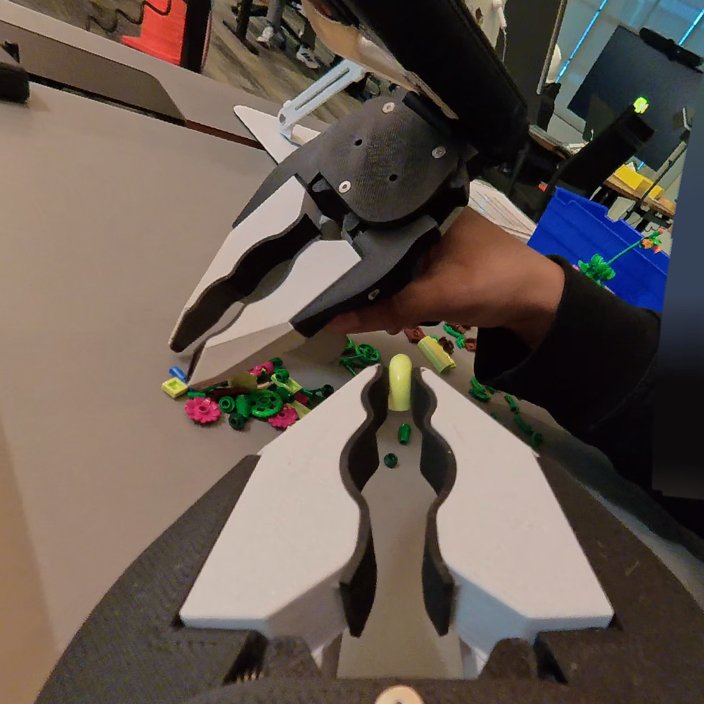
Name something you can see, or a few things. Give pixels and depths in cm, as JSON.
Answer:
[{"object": "white booklet stand", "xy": [280, 132], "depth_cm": 56.9}, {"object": "blue bin", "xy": [602, 245], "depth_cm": 57.3}]

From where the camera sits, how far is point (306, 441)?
10.0 cm

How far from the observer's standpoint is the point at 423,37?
153 mm

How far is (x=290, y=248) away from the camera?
225 millimetres

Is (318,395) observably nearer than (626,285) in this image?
Yes

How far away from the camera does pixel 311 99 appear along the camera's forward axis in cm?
51.9

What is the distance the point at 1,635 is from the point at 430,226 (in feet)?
0.63

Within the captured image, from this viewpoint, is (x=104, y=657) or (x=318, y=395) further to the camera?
(x=318, y=395)

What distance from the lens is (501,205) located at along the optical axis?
88.0cm

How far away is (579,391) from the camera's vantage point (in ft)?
0.77

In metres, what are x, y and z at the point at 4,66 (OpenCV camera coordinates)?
(-0.224, -0.182, 0.355)

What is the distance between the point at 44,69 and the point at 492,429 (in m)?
0.49

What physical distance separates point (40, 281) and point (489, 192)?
856mm

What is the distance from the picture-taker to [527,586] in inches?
2.39

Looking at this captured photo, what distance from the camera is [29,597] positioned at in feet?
0.45

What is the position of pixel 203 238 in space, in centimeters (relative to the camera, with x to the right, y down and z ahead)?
(-9.9, -7.4, 33.6)

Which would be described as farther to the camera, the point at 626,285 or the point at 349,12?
the point at 626,285

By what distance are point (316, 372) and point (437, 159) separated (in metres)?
0.14
